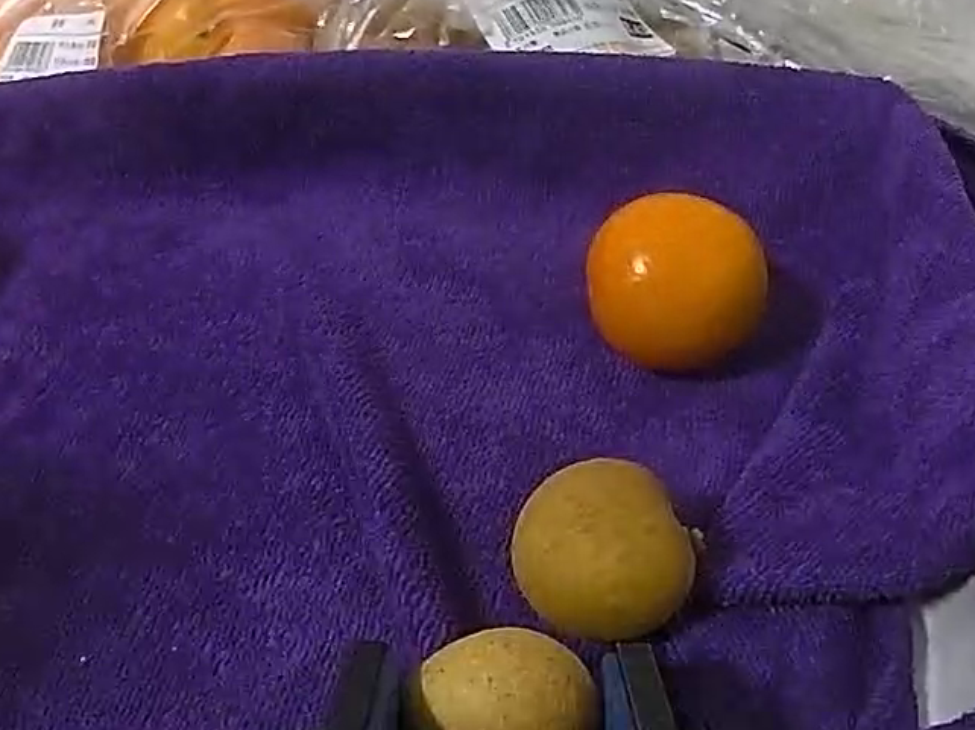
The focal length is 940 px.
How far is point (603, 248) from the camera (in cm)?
17.3
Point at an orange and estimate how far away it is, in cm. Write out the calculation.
Location: (676, 278)
Edges: (586, 283), (769, 283)
Apparent size = 769 - 586 = 183 px
Physical size ≈ 3.4 cm
Distance = focal length · physical size / apparent size = 940 · 3.4 / 183 = 17.5 cm
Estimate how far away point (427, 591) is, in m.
0.149
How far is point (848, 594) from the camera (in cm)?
13.3
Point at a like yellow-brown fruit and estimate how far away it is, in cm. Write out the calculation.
Location: (605, 548)
Edges: (549, 476), (654, 632)
Apparent size = √((654 - 549)² + (632 - 476)²) = 188 px
Physical size ≈ 2.7 cm
Distance = focal length · physical size / apparent size = 940 · 2.7 / 188 = 13.5 cm
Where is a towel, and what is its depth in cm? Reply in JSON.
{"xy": [179, 465], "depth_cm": 17.3}
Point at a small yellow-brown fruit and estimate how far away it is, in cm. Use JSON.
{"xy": [501, 715], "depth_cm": 11.0}
